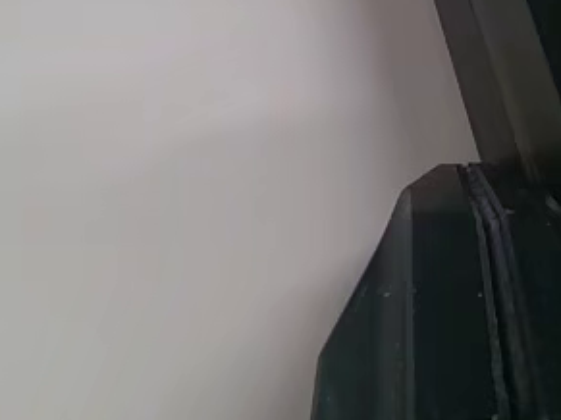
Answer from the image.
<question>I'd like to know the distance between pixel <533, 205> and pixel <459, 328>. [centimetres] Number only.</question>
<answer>1.6</answer>
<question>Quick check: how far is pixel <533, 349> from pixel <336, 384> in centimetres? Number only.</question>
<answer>1.6</answer>
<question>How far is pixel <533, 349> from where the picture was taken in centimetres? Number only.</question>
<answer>6.0</answer>
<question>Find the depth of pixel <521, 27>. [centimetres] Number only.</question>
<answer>8.3</answer>
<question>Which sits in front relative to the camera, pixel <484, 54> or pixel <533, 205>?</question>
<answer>pixel <533, 205></answer>
